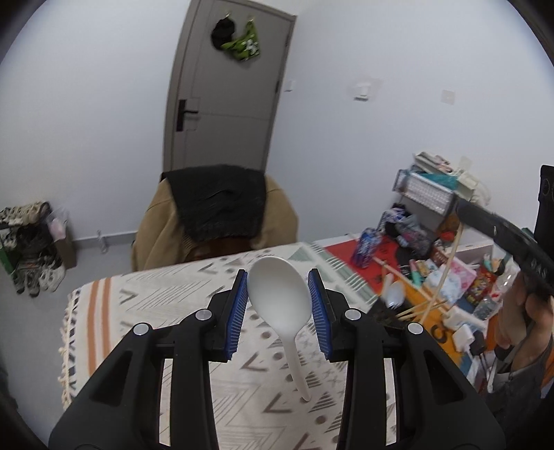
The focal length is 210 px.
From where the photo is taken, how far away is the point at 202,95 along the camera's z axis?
1.264m

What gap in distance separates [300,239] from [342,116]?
925mm

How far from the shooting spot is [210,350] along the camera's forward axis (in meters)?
0.065

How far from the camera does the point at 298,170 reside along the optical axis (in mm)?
1511

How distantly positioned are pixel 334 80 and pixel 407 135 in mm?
611

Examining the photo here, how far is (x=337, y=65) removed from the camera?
3.373 ft

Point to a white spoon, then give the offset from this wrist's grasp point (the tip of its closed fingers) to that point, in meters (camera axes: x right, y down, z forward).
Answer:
[280, 305], offset (0.003, 0.013, -0.015)

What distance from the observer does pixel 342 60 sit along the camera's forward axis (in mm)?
987

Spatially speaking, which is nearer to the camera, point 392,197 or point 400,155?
point 400,155

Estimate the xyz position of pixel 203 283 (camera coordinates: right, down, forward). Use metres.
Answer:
(-0.160, 0.135, 0.435)

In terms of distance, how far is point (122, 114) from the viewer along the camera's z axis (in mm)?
1011

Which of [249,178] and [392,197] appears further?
[392,197]

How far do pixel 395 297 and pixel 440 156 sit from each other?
745 millimetres

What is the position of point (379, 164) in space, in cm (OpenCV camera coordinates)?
(52.1, -29.2, 96.6)

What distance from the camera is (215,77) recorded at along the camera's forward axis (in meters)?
1.234

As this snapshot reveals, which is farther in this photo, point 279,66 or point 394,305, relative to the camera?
point 279,66

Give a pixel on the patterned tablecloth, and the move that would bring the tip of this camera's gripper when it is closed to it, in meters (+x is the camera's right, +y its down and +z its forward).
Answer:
(145, 305), offset (-0.259, 0.131, 0.211)

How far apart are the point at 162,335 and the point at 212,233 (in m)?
0.500

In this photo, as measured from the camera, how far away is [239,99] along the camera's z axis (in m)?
1.433
